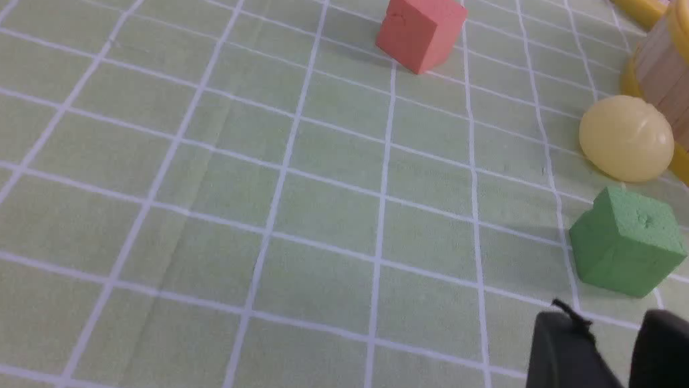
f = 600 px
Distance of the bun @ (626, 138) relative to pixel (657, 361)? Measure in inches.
10.1 inches.
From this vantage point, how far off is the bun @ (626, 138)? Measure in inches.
13.0 inches.
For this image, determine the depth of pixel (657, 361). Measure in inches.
4.0 inches.
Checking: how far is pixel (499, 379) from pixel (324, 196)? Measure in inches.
4.2 inches.
